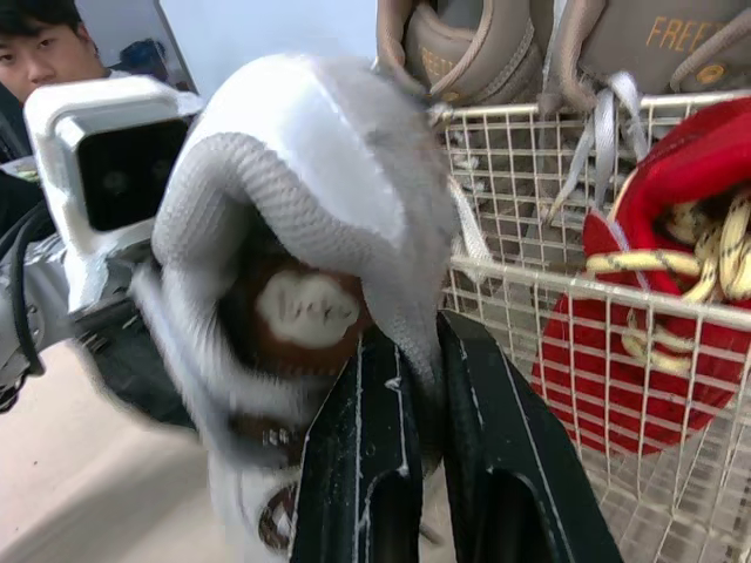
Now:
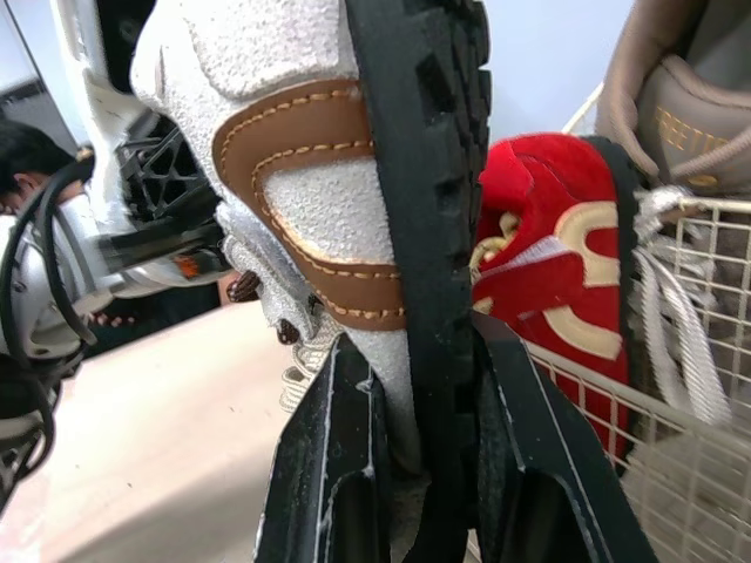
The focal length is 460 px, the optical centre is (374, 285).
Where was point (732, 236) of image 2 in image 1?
[478, 136]
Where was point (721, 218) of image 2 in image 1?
[468, 123]
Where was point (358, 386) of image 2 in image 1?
on the gripper
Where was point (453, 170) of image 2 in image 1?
moved
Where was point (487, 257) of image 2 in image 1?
hidden
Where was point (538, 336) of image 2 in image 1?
hidden
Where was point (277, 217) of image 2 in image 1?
moved
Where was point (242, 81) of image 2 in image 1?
moved
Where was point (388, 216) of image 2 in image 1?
moved
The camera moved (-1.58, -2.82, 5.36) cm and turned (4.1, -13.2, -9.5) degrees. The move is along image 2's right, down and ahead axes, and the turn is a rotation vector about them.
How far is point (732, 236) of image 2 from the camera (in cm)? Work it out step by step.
In image 1: (478, 136)
Lens distortion: too large to triangulate
Estimated depth: about 16.8 cm
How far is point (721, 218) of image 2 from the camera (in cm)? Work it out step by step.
In image 1: (468, 123)
Lens distortion: too large to triangulate
Estimated depth: about 16.9 cm
